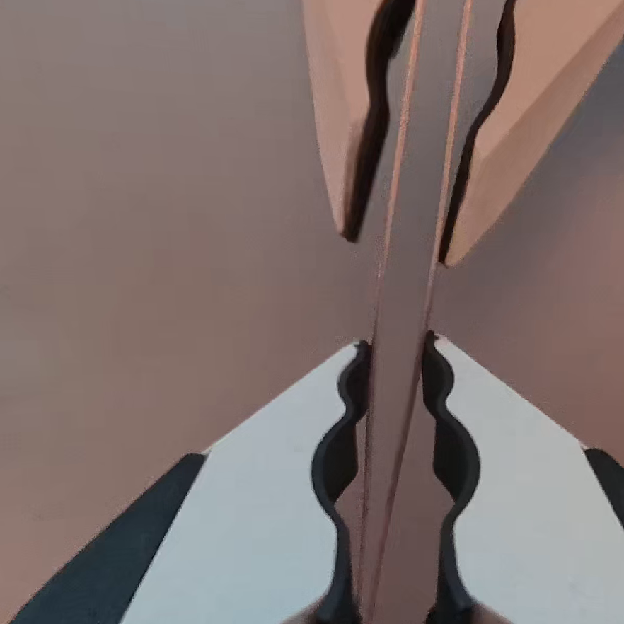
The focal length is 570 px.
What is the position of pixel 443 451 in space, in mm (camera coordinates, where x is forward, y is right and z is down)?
(106, 26, 28)

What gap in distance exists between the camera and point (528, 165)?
0.119 meters

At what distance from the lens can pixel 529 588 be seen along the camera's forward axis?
0.064 m

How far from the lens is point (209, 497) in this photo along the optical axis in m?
0.086

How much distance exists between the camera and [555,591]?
0.063 m

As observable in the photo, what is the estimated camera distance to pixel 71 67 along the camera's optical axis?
1.196ft

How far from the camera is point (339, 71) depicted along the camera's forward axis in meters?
0.121

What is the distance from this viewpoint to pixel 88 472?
13.18 inches

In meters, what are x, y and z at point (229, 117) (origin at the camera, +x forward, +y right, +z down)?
(0.328, -0.038, -0.098)

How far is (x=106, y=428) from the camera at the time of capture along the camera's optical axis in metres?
0.334

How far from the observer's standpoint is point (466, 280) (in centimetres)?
27.5
